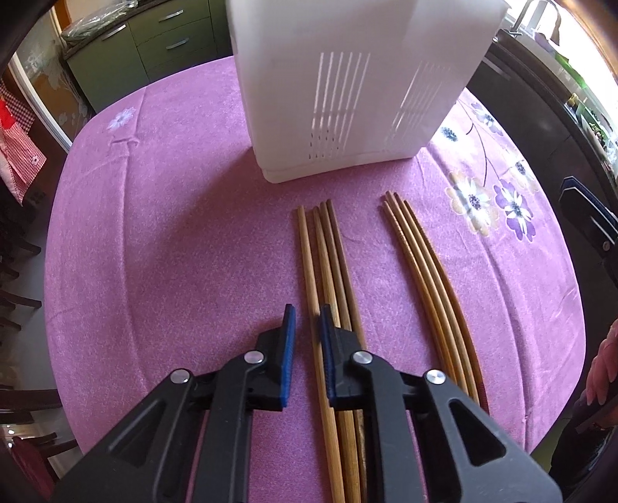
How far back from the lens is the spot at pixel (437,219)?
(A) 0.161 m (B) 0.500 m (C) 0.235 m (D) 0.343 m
A
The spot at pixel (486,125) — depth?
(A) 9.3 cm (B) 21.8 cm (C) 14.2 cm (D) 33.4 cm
B
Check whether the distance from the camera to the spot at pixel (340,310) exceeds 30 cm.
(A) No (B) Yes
A
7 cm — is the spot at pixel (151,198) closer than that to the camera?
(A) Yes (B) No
B
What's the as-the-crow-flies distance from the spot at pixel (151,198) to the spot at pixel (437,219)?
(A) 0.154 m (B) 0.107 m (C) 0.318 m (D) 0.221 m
D
